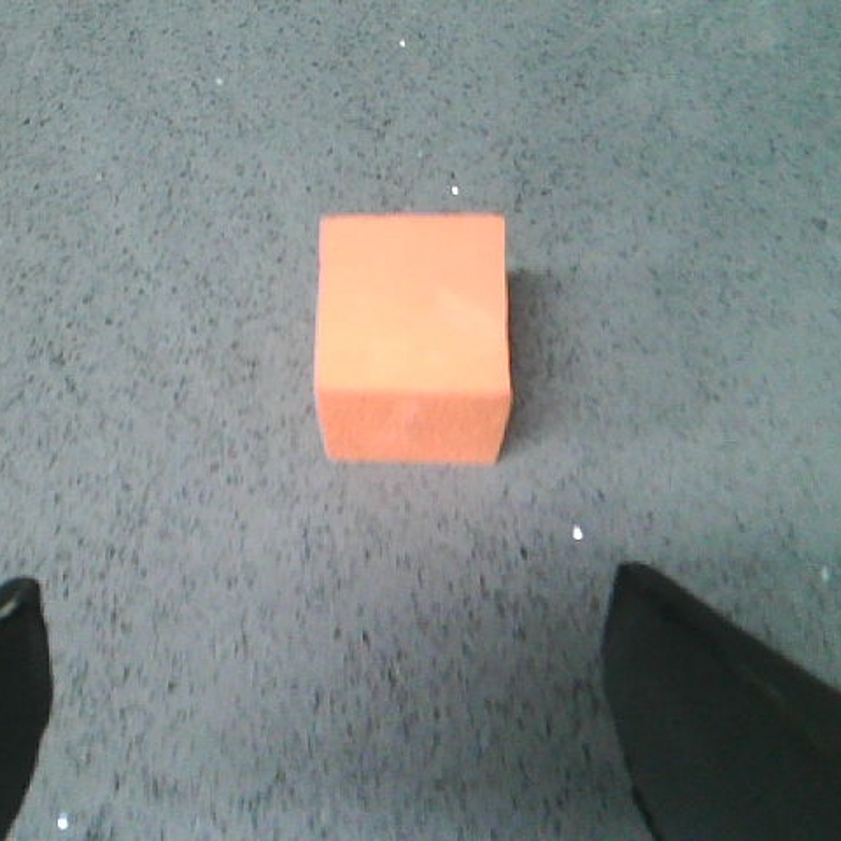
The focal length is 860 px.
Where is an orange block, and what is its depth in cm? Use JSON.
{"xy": [412, 386], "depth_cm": 25.3}
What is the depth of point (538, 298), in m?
0.331
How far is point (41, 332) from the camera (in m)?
0.341
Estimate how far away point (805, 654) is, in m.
0.269
